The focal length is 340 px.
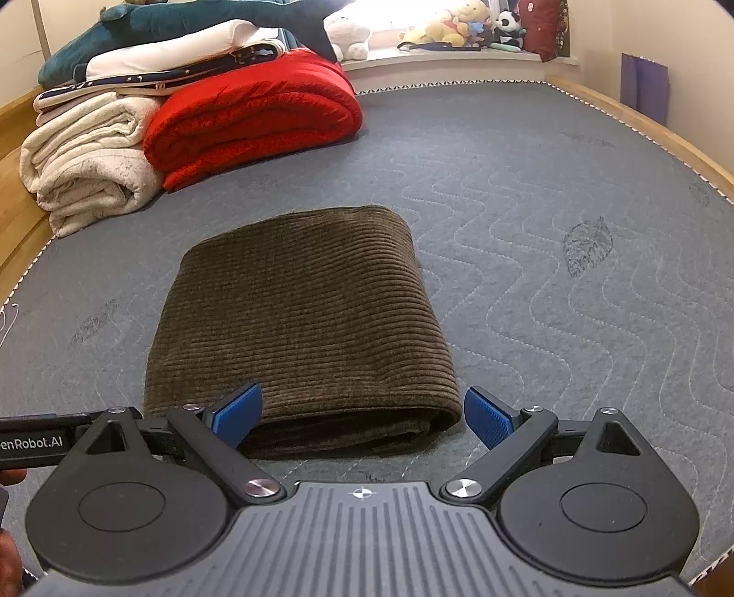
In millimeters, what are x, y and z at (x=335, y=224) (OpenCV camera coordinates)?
(-32, -88, 346)

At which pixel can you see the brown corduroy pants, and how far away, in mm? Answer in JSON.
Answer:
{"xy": [298, 316], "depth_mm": 296}

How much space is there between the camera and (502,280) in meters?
0.38

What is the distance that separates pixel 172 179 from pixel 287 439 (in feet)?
2.85

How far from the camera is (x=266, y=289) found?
0.32 metres

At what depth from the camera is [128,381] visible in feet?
1.21

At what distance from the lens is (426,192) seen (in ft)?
1.77

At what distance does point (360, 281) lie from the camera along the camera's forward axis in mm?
300

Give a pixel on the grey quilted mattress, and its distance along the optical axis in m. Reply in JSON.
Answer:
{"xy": [550, 229], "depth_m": 0.424}

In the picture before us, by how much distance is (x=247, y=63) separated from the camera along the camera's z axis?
27.55 inches

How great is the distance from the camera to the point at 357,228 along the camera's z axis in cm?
33.8

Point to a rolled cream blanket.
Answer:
(87, 160)

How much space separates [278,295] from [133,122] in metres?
0.86

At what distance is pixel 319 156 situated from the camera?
75.2 centimetres

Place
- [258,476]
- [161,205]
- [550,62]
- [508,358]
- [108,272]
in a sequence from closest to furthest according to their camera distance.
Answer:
[258,476], [508,358], [108,272], [161,205], [550,62]

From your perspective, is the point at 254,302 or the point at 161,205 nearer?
the point at 254,302

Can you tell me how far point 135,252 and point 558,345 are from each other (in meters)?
0.79

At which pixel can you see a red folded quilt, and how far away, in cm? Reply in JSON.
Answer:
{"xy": [247, 120], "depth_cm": 71.7}

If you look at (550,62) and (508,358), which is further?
(550,62)

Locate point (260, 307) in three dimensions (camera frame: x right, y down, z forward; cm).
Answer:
(-9.8, -0.2, 30.7)

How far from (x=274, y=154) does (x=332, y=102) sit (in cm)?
20.7
